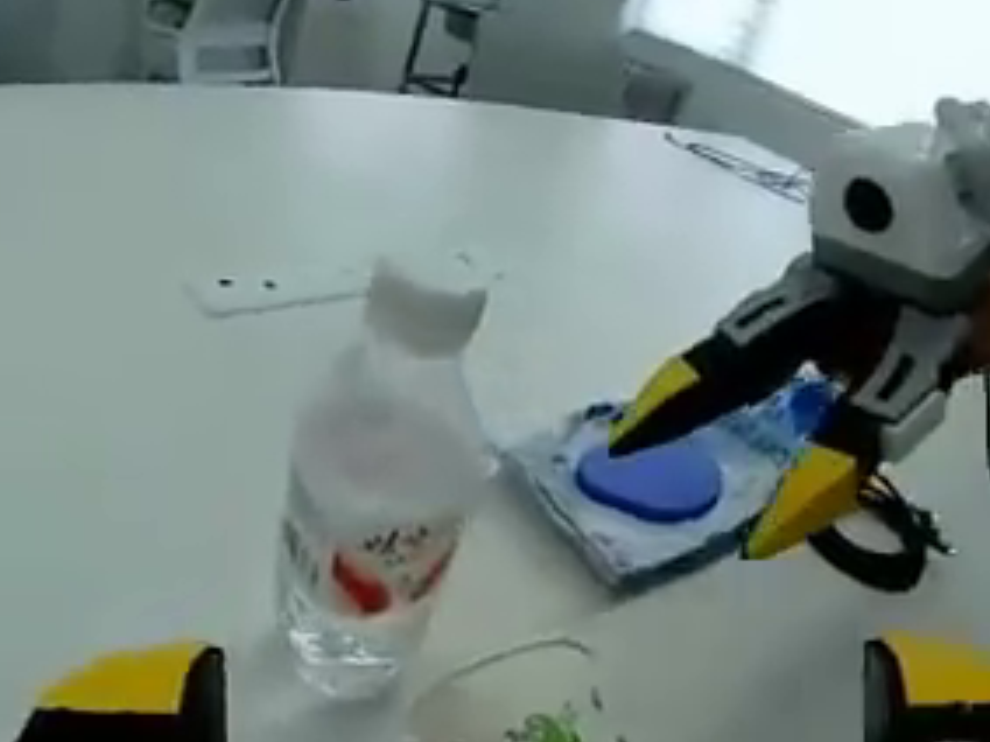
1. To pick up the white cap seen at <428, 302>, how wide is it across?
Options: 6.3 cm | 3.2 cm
3.2 cm
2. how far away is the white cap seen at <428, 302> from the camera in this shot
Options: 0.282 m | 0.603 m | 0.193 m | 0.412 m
0.193 m
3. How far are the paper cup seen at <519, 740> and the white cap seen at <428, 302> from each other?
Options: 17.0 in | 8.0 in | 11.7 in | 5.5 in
5.5 in
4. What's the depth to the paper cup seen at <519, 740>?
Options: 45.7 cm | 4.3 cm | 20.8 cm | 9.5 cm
20.8 cm
